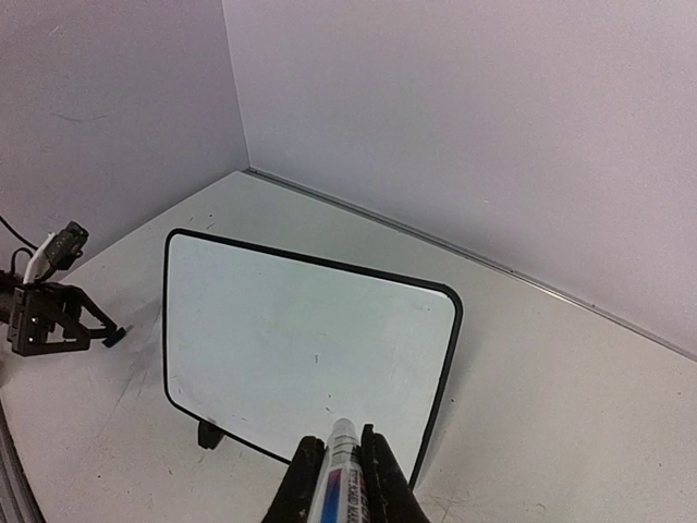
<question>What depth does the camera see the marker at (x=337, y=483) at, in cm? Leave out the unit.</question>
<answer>7.1</answer>
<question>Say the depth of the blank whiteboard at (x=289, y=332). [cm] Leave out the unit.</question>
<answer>31.9</answer>
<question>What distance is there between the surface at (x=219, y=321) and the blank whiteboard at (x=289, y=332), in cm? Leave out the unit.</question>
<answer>7.9</answer>
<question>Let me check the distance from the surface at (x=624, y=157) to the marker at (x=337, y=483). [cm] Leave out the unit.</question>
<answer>50.0</answer>
